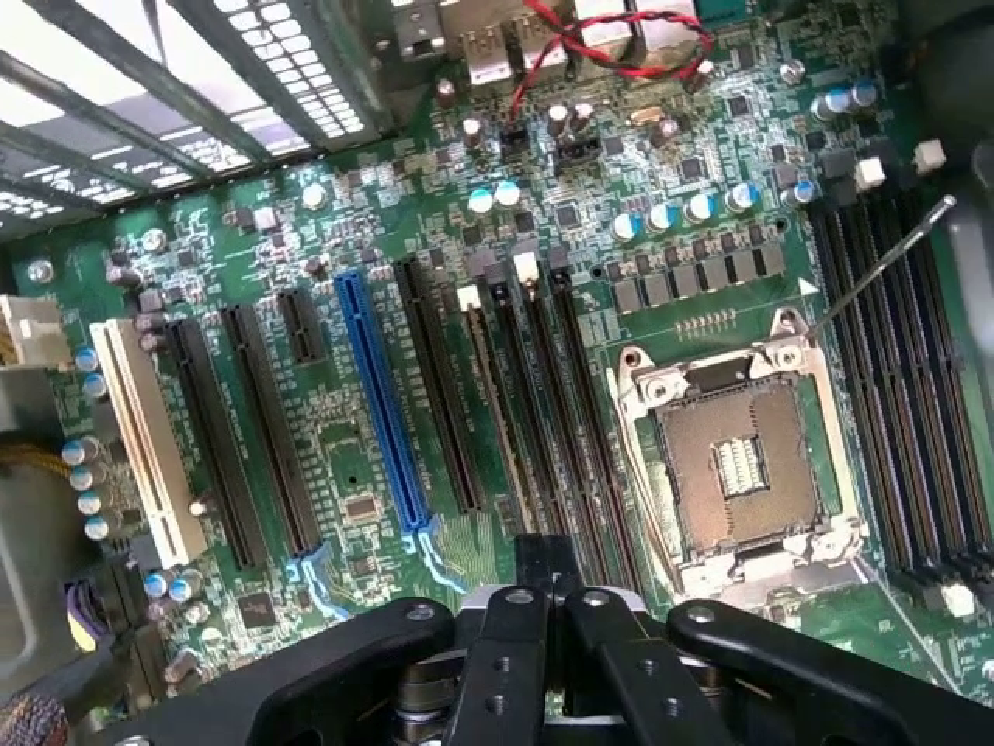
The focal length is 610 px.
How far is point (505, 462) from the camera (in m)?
0.22
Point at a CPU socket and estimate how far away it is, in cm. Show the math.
Pixel: (738, 459)
Edges: (713, 357), (770, 592)
Span in pixels = √((770 − 713)² + (592 − 357)²) = 242 px
True span ≈ 8.5 cm
Depth = focal length × true span ÷ span in pixels = 610 × 8.5 ÷ 242 = 21.4 cm
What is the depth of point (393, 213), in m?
0.21
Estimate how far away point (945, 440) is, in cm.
21.8
